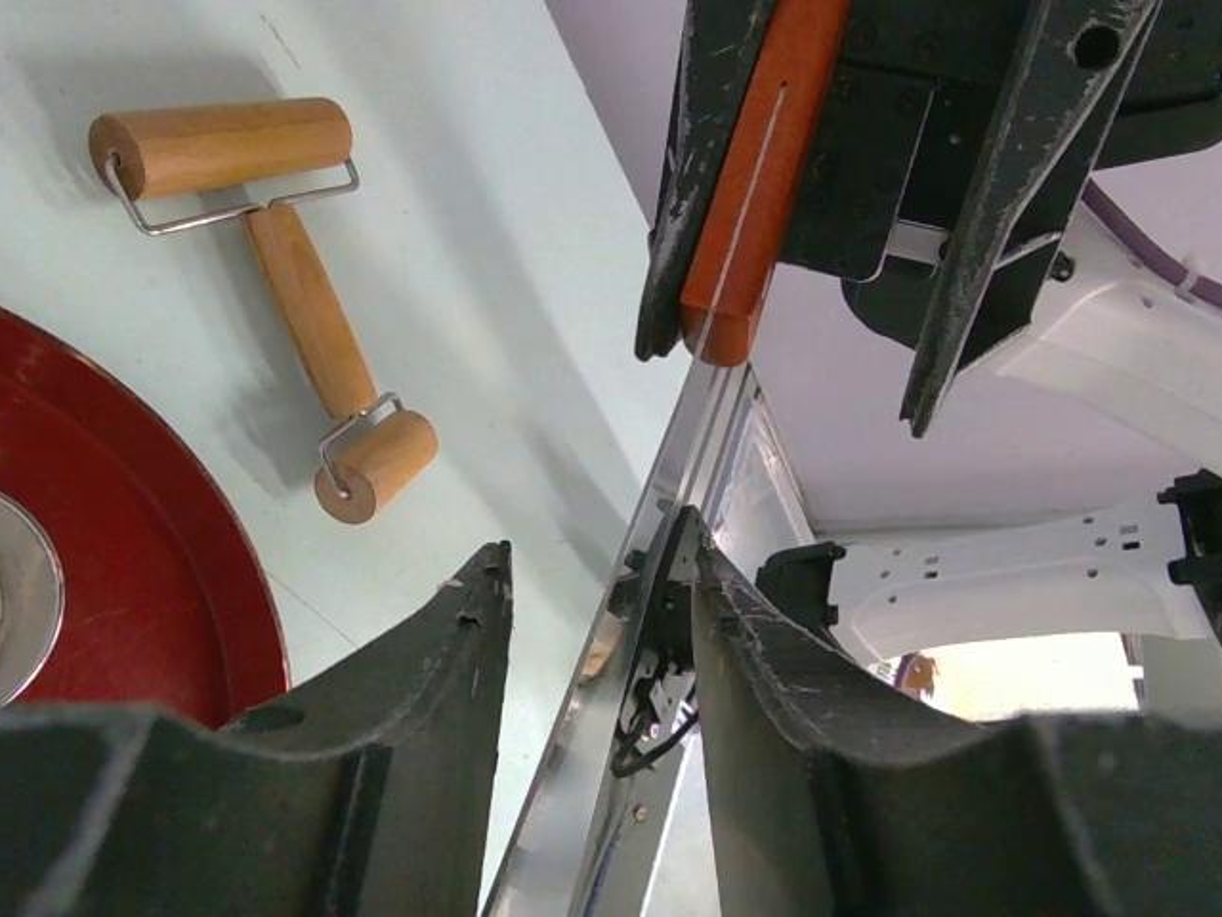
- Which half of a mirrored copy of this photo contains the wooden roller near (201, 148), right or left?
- Right.
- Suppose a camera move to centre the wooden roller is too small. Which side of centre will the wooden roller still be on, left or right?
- Left.
